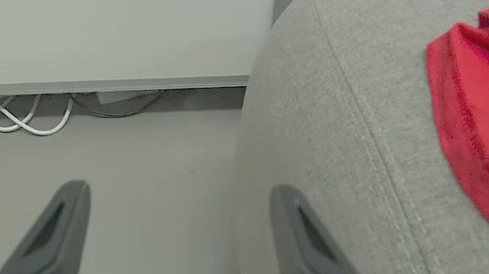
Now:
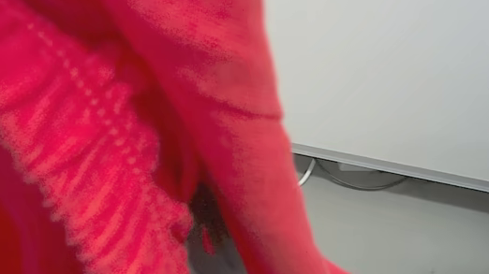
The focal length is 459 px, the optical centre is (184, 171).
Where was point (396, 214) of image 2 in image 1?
[156, 129]
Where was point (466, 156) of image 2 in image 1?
[197, 55]
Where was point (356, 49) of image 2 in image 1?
out of view
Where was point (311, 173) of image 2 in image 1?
[71, 112]
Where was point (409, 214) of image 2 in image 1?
[168, 126]
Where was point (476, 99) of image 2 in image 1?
out of view
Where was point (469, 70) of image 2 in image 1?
out of view
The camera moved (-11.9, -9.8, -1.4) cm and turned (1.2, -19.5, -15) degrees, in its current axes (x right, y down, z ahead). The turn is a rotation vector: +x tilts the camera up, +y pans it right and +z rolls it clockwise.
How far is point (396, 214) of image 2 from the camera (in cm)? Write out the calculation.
Same point in image 1: (156, 129)
Lens distortion: small
Without the rotation = (156, 129) rotated by (-1.2, 19.5, 15) degrees = (325, 152)
Shift in x = 325 - 396 = -71 px
Pixels from centre = 325 - 184 = 141 px
Depth = (focal length · move right - pixels from centre · move ahead) / shift = (459 · (-11.9) - 141 · (-1.4)) / (-71) = (-5462.1 - (-197.4)) / (-71) = -5264.7 / (-71) = 74.2 cm
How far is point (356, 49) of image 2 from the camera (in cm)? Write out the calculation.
Same point in image 1: out of view, so can't triangulate
Depth ≈ 60.6 cm
